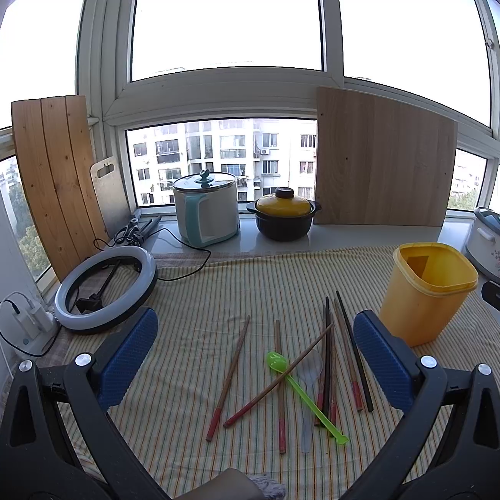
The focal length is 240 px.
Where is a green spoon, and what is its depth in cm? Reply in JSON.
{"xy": [276, 362], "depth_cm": 29.7}
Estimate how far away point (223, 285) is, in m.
0.454
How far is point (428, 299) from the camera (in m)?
0.234
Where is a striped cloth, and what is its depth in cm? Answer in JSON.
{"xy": [163, 417], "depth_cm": 22.4}
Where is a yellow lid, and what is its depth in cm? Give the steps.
Position in the image: (282, 204)
Endpoints: (256, 202), (309, 202)
Apparent span = 309 - 256 = 53 px
Real span ≈ 13.9 cm
Depth = focal length × real span / apparent span = 240 × 13.9 / 53 = 62.9 cm
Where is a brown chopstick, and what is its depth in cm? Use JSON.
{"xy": [265, 391], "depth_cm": 25.5}
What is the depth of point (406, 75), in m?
0.543
